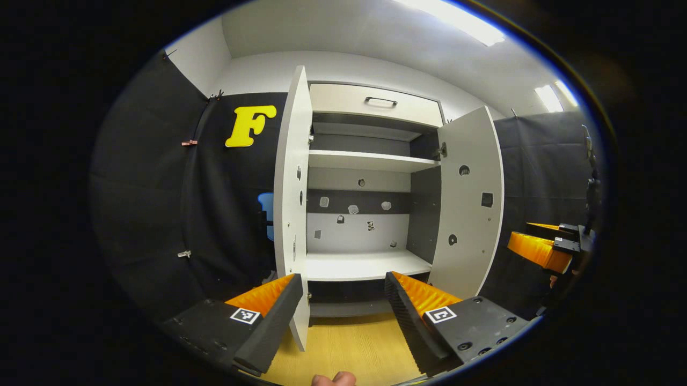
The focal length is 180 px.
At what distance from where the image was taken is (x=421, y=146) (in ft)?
2.256

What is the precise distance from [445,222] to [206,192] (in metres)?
1.169

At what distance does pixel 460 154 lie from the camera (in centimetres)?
42.1

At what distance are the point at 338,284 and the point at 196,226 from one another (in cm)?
87.8

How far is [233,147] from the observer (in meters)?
0.816

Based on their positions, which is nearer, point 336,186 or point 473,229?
point 473,229

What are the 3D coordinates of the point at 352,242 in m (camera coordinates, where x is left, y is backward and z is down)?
(-0.055, -0.812, 0.264)

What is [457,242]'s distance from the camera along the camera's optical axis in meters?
0.423

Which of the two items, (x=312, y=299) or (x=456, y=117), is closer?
(x=312, y=299)

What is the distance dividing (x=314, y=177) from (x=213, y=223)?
0.667m

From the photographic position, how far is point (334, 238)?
31.76 inches

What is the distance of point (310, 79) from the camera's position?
0.974m

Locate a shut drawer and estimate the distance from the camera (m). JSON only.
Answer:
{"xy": [375, 102], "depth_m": 0.512}

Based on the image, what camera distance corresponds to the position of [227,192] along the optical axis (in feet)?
2.655

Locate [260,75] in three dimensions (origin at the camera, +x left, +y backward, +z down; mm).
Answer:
(602, -869, -1007)

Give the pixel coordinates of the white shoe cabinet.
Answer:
[370,161]

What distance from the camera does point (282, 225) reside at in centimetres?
24.2

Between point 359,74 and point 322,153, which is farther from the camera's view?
point 359,74

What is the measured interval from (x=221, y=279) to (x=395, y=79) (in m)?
2.226
